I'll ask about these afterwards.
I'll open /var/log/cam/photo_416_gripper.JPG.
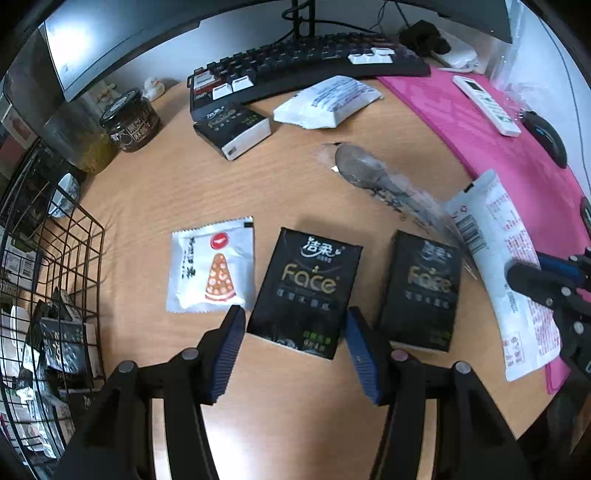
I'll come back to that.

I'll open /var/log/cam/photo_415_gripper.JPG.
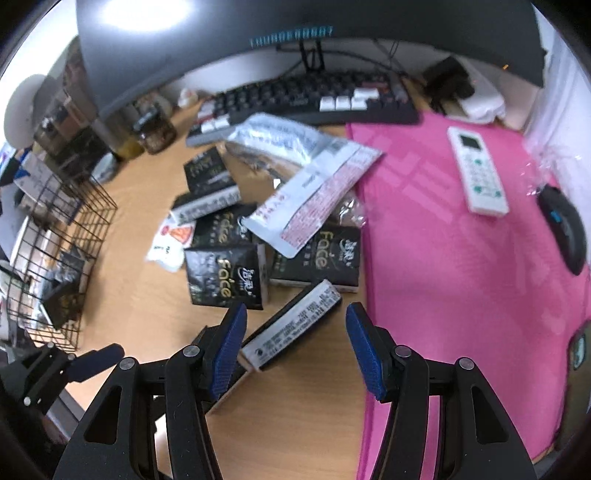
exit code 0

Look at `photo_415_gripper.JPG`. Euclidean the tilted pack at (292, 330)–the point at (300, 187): 5 inches
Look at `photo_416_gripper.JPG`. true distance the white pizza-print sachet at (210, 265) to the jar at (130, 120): 8 inches
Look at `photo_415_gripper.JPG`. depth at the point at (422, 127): 8 inches
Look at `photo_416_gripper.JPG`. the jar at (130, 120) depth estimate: 7 inches
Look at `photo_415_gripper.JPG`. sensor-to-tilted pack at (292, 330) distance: 5 inches
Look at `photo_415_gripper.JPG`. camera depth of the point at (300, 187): 7 inches
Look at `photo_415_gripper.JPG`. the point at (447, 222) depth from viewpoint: 7 inches
